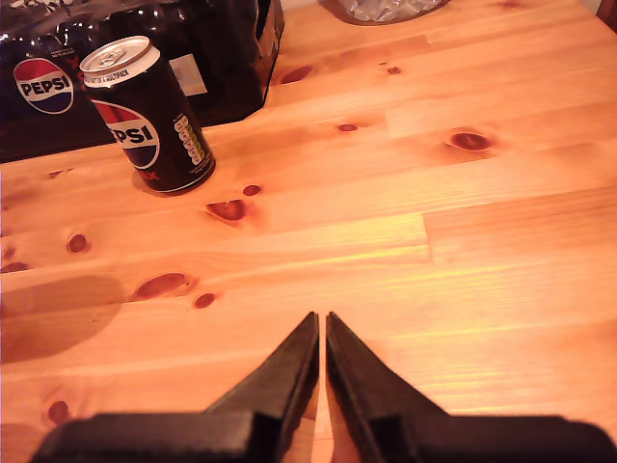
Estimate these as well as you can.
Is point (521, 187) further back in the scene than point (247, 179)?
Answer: no
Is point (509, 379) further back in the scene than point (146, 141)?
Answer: no
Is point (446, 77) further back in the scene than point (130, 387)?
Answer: yes
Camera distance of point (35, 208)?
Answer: about 42.1 centimetres
